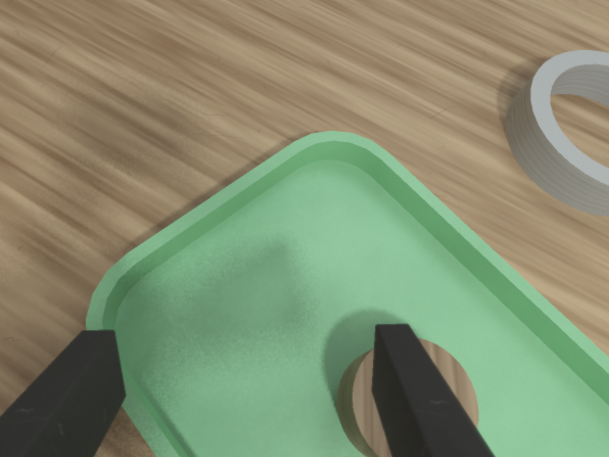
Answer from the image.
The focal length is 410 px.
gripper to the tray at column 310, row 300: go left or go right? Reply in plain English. In the photo, the tray at column 310, row 300 is found to the right of the gripper.
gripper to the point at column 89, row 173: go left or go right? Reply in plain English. In the photo, the point at column 89, row 173 is found to the left of the gripper.
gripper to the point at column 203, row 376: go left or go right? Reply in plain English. In the photo, the point at column 203, row 376 is found to the left of the gripper.
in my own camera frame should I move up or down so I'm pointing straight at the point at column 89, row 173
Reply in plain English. Judging by the wrist camera, the tool tip reaches alignment with the point at column 89, row 173 by moving up.
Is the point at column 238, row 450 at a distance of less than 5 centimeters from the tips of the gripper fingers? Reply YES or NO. NO
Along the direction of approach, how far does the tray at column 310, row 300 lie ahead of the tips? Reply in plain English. The axial distance from the jaws to the tray at column 310, row 300 is 8.6 centimeters.
